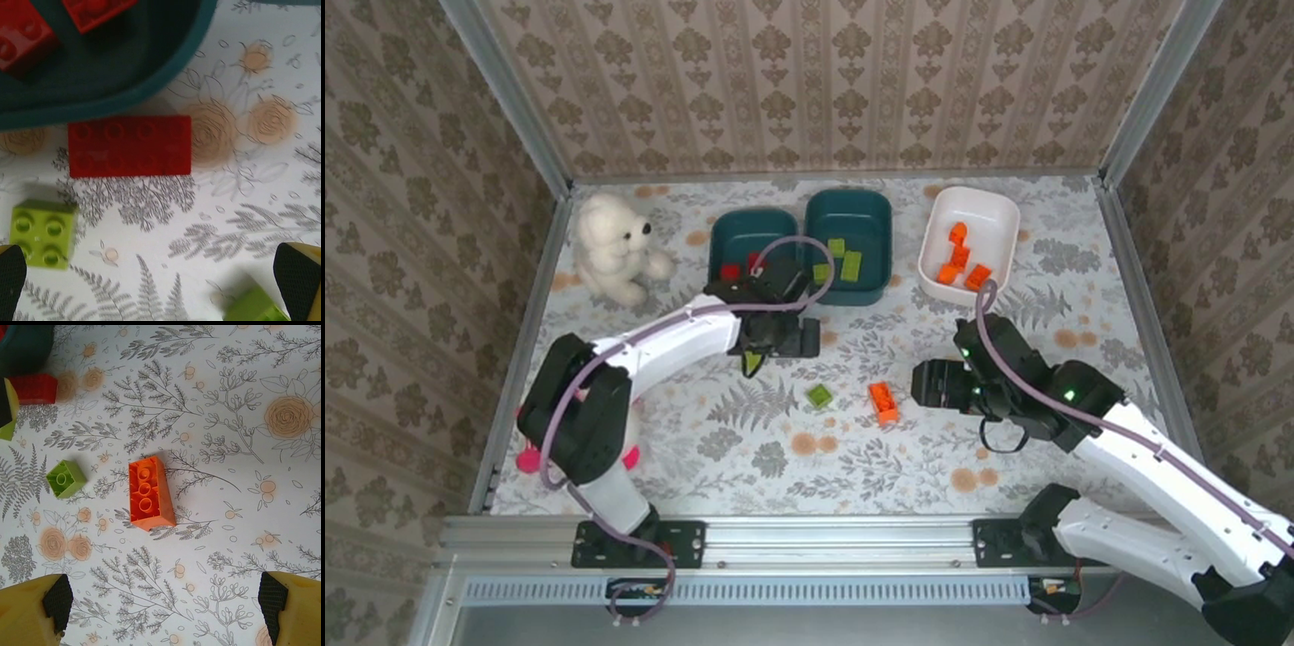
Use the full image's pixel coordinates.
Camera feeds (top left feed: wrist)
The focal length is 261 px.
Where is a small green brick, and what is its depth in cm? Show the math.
Pixel: (43, 233)
Endpoints: (39, 267), (46, 201)
Size in the image = √((46 - 39)² + (267 - 201)²) = 66 px
Actual size ≈ 3.5 cm
Distance = focal length · actual size / size in the image = 261 · 3.5 / 66 = 13.8 cm
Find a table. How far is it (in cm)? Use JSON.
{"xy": [302, 167], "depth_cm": 16.1}
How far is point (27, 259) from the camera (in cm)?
13.4
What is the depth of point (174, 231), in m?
0.160
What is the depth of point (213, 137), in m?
0.156
